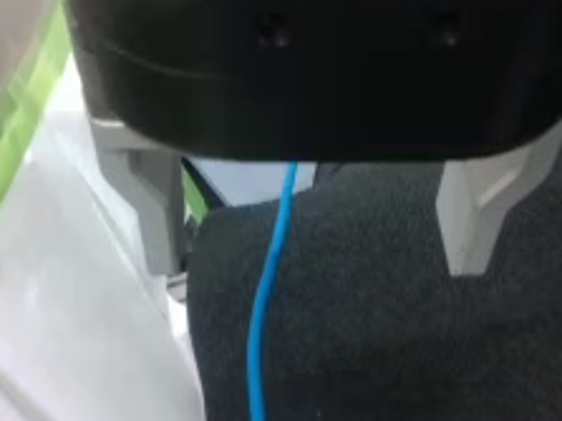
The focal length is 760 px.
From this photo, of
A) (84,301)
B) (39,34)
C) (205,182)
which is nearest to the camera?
(84,301)

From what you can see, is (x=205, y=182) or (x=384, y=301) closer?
(x=384, y=301)

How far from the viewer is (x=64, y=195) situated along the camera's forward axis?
618mm

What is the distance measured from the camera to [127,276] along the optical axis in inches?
28.10

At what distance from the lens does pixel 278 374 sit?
783mm

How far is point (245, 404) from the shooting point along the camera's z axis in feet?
2.555

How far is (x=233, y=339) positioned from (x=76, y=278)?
0.243 meters

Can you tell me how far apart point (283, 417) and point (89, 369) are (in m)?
0.259

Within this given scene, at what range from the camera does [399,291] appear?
77.5 centimetres

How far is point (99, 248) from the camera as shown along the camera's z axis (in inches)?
26.07

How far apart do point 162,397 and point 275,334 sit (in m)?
0.151

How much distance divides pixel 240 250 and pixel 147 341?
19.3 cm

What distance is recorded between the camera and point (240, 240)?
0.881 meters

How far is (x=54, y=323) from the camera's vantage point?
544 mm

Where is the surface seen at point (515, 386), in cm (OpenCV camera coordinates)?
(21.4, 16.1, 70.7)

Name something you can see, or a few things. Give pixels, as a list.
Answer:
- blue cable (258, 394)

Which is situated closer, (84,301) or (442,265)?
(84,301)

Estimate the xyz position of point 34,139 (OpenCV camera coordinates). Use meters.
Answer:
(-0.192, -0.055, 0.590)
